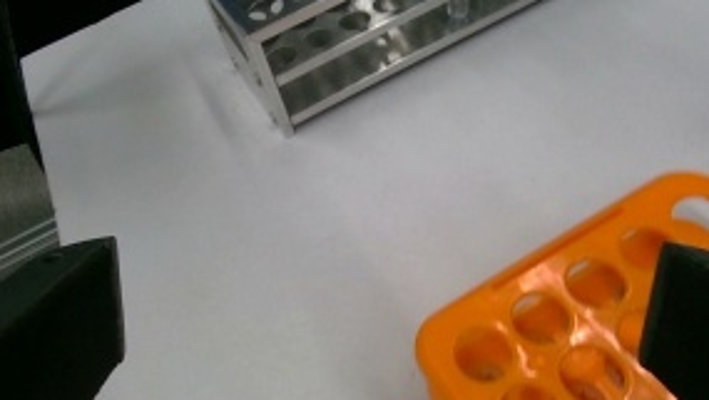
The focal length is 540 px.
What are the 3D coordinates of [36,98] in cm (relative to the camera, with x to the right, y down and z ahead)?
(-24.9, -8.0, 40.8)

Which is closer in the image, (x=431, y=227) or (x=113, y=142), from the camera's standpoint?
(x=431, y=227)

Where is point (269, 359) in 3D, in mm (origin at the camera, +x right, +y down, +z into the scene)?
(-38, 71, 237)

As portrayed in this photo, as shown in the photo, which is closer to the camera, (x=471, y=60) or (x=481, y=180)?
(x=481, y=180)

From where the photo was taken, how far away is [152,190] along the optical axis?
319mm

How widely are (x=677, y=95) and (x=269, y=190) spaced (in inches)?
8.65

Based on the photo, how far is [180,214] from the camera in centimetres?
30.2

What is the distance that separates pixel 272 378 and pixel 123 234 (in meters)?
0.133

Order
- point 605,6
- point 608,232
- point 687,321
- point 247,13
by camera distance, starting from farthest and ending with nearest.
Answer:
point 605,6
point 247,13
point 608,232
point 687,321

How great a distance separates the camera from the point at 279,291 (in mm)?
258

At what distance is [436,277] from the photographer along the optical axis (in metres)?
0.247

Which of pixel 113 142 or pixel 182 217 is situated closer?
pixel 182 217

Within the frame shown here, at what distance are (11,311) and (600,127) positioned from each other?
281mm

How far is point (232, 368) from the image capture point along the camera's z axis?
237mm

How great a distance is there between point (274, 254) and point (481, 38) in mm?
193

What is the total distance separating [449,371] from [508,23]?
0.256 metres

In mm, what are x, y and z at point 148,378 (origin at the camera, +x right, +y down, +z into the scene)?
(-95, 83, 241)

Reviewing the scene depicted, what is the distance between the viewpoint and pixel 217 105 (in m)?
0.359

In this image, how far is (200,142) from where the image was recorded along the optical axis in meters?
0.338

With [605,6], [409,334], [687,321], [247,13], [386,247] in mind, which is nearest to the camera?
[687,321]

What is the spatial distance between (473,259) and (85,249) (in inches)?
7.61

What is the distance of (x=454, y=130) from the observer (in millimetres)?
303

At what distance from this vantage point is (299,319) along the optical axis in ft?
0.808
